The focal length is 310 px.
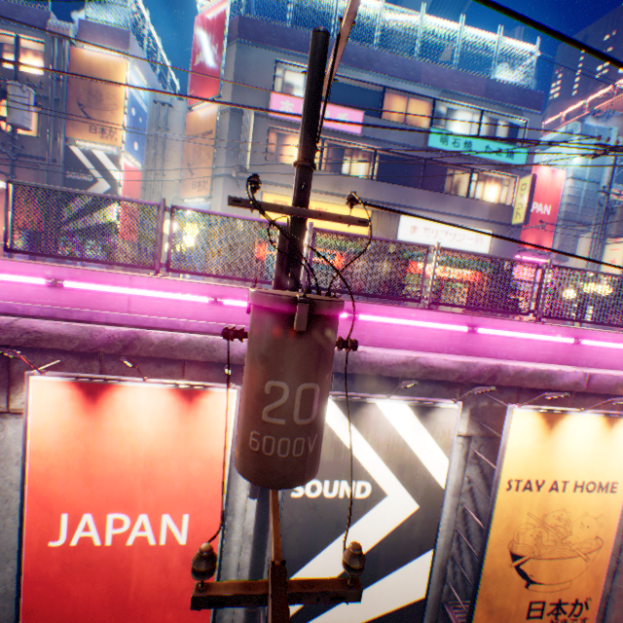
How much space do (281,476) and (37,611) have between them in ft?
16.1

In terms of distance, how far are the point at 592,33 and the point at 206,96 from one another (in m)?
83.5

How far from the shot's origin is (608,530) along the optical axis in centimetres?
574

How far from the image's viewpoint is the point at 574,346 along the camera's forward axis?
6355mm

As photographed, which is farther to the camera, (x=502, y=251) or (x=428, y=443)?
(x=502, y=251)

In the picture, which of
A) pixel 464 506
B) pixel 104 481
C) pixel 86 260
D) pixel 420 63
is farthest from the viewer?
pixel 420 63

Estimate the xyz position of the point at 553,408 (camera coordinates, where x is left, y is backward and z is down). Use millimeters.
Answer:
(-4104, -5285, 1643)

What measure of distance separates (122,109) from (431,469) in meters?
20.7

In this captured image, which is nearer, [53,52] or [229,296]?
[229,296]

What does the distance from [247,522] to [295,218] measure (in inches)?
203

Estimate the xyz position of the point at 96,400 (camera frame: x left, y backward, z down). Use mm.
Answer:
(2867, -4160, 1190)

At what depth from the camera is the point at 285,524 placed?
4766mm

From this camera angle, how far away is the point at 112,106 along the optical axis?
52.5ft

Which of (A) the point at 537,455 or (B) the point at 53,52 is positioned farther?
(B) the point at 53,52

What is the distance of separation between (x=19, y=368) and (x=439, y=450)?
650cm

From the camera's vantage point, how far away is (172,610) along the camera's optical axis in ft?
15.3

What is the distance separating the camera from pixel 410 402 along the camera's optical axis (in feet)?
15.9

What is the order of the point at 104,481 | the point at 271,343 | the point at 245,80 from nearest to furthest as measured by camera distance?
the point at 271,343 → the point at 104,481 → the point at 245,80

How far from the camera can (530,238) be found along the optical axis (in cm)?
1936

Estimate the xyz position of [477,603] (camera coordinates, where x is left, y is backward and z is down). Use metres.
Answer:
(-2.92, -5.48, 5.13)

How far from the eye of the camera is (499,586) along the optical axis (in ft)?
18.1

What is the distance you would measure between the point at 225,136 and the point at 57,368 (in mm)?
13680

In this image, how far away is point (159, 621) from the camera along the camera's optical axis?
4637 mm
